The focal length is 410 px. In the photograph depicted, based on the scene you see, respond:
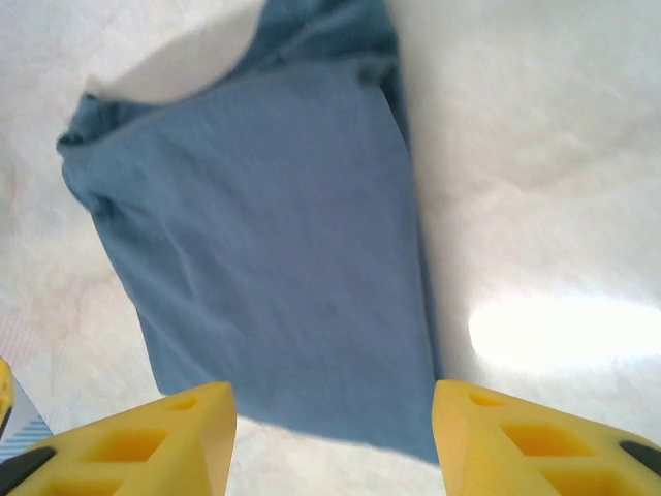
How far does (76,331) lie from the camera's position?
0.418 metres

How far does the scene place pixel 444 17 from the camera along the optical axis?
15.0cm

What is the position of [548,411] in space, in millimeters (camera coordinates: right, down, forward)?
(40, 29, 72)

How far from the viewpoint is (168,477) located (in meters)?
0.058

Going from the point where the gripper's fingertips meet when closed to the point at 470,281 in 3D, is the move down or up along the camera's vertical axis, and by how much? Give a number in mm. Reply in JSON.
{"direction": "up", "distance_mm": 20}

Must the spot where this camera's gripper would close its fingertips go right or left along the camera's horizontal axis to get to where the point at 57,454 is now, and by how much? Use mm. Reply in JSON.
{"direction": "left", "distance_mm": 43}

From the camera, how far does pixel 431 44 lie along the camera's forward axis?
0.513 feet

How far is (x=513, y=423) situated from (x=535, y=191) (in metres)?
0.118

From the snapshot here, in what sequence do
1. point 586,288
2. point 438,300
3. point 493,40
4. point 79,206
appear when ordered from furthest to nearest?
point 79,206
point 438,300
point 586,288
point 493,40

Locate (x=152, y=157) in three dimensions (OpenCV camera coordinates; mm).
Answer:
(-84, -44, 196)

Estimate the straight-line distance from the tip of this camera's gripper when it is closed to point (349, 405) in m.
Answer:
0.133

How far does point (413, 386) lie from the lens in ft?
0.639

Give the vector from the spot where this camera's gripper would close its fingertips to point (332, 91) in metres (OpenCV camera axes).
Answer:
(0.001, -0.092, 0.054)

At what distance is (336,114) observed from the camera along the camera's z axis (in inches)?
5.93

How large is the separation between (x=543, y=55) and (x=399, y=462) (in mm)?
247

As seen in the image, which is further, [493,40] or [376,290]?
[376,290]

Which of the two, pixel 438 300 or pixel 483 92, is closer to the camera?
pixel 483 92

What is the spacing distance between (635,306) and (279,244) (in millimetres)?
153

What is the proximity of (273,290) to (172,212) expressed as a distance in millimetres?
67

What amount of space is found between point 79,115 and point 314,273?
185mm

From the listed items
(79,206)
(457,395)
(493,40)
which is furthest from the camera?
(79,206)

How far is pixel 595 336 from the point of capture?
174 millimetres

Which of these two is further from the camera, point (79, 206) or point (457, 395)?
point (79, 206)

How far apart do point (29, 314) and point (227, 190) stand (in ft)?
1.344

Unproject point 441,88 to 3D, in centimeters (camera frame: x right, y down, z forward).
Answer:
(4.6, -6.4, 16.1)

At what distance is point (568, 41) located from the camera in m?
0.137

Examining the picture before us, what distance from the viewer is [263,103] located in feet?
0.520
